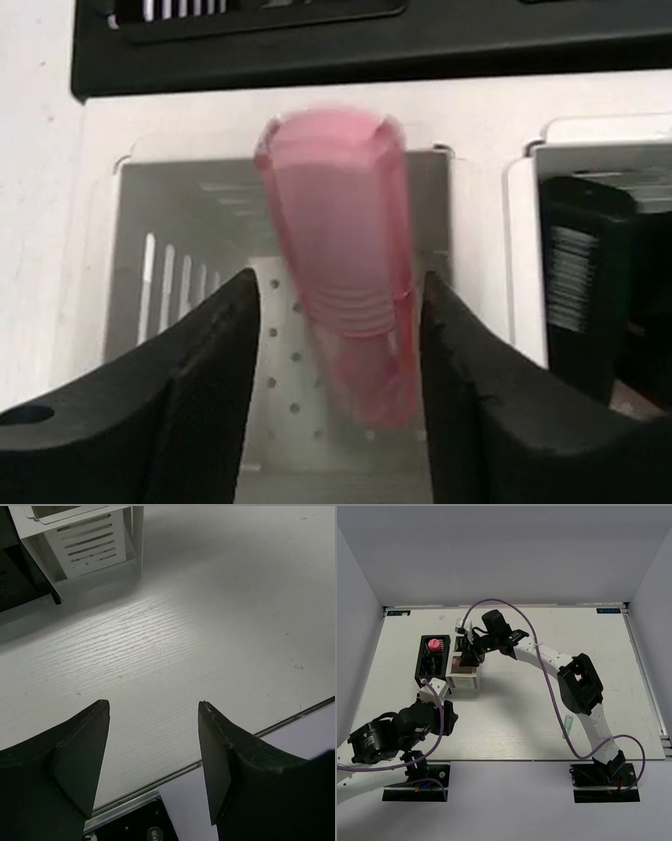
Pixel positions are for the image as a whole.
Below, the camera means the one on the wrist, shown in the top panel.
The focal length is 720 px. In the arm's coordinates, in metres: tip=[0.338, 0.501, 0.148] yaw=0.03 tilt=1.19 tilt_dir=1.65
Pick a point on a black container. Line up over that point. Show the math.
Black container: pixel (486, 62)
Where the gripper would land: (338, 288)
Gap right in the picture ~ 0.033 m
Gap up in the picture ~ 0.051 m
Picture right, in the arm's axes = (cos(yaw), sin(yaw)) = (cos(0.03), sin(0.03)) = (1.000, 0.030)
Picture up, in the arm's axes = (-sin(yaw), cos(yaw)) = (-0.030, 1.000)
Move = gap right * picture right + gap up * picture up = 0.033 * (1.000, 0.030) + 0.051 * (-0.030, 1.000) = (0.031, 0.052) m
Goal = tip + move = (0.338, 0.501) + (0.031, 0.052) = (0.369, 0.553) m
Distance to move = sqrt(0.031**2 + 0.052**2) = 0.061 m
Lined up before moving (within 0.02 m)? 0.061 >= 0.02, so no
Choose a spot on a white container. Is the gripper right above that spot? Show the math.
White container: pixel (116, 166)
Where the gripper would land: (338, 288)
Gap right in the picture ~ -0.052 m
Gap up in the picture ~ 0.028 m
Picture right, in the arm's axes = (cos(yaw), sin(yaw)) = (cos(0.03), sin(0.03)) = (1.000, 0.030)
Picture up, in the arm's axes = (-sin(yaw), cos(yaw)) = (-0.030, 1.000)
Move = gap right * picture right + gap up * picture up = -0.052 * (1.000, 0.030) + 0.028 * (-0.030, 1.000) = (-0.053, 0.026) m
Goal = tip + move = (0.338, 0.501) + (-0.053, 0.026) = (0.285, 0.527) m
Distance to move = sqrt((-0.053)**2 + 0.026**2) = 0.059 m
Lined up (within 0.02 m)? 0.059 >= 0.02, so no
